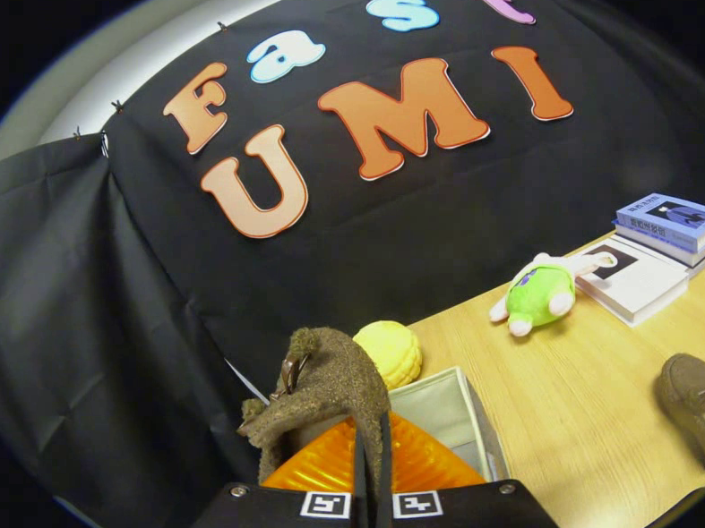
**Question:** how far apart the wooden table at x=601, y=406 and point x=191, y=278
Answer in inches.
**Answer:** about 41.5 in

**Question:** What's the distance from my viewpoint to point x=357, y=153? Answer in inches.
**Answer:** about 26.9 in

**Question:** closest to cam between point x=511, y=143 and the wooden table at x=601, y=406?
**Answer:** the wooden table at x=601, y=406

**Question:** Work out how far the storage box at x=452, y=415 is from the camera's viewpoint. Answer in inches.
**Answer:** about 10.6 in

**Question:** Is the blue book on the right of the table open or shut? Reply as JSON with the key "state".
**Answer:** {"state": "shut"}

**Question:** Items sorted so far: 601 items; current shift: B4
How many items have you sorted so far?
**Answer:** I have sorted 601 items so far.

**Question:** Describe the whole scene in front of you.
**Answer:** My orange gripper fingers are around a fuzzy brown item above a pale fabric bin, with a round yellow plush thing beside it. A light wooden table holds a green and white plush toy, some books and part of a brown shoe. Behind it hangs a black curtain decorated with large colourful letters.

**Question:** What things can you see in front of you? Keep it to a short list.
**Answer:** Plush toys, books, a fabric bin, a shoe, a table, a black curtain, colourful letters

